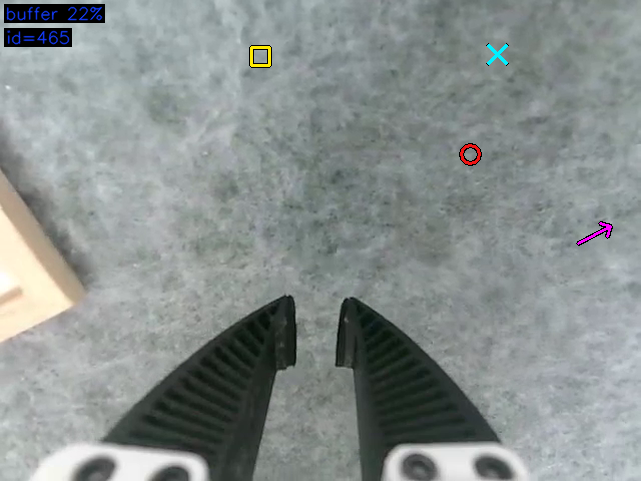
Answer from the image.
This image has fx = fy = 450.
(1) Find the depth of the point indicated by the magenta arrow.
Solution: 5.3 in
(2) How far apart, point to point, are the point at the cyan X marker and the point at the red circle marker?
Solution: 1.0 in
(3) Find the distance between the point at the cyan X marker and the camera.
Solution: 4.7 in
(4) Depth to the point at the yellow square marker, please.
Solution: 4.6 in
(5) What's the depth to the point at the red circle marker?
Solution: 5.0 in
